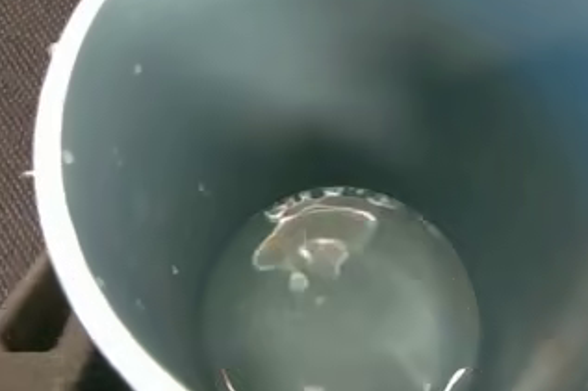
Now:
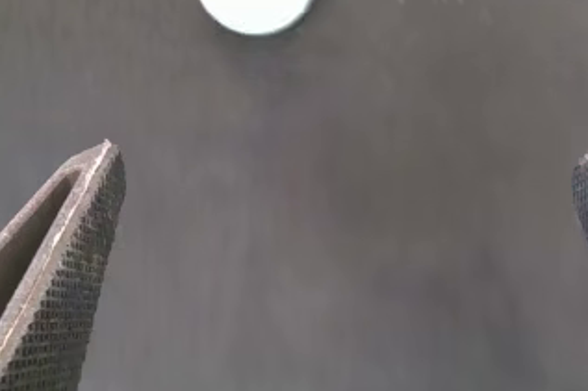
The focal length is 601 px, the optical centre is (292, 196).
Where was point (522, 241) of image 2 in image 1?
out of view
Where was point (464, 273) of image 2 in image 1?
out of view
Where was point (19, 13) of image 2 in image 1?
out of view
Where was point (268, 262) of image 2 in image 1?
out of view
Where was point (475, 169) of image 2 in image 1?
out of view
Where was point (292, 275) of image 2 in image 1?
out of view
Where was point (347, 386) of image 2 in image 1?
out of view
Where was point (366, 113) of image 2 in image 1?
out of view
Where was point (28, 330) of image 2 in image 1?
on the gripper
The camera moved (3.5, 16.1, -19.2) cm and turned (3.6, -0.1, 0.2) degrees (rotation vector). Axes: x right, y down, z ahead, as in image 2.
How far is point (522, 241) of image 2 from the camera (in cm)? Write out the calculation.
In image 1: out of view, so can't triangulate
Depth: about 29.6 cm
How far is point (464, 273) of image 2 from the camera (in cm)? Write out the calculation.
In image 1: out of view, so can't triangulate
Depth: about 29.1 cm
